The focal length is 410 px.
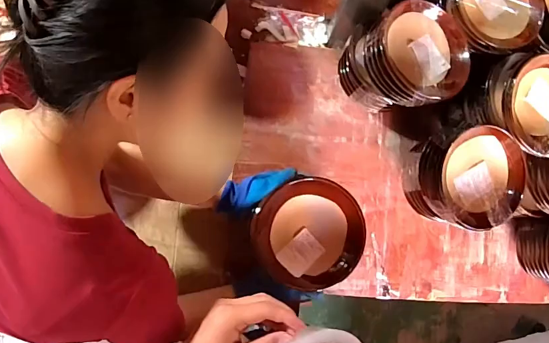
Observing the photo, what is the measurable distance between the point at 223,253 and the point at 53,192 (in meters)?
0.46

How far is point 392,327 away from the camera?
60.62 inches

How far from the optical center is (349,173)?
2.700ft

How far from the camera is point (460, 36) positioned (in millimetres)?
604

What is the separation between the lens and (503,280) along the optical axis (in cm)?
83.0

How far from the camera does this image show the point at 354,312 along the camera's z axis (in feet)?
4.91

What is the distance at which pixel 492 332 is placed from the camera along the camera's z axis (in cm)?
154.1

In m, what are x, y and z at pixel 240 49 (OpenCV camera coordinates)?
(-0.076, -0.270, 0.877)

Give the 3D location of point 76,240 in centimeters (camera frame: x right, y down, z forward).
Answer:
(-18.0, 6.1, 33.9)

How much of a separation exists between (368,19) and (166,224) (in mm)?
569

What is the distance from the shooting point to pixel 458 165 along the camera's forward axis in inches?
24.22

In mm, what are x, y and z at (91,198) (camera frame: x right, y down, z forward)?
(-184, 25, 383)

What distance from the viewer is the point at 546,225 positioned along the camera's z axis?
28.47 inches

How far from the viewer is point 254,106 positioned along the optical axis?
32.61 inches
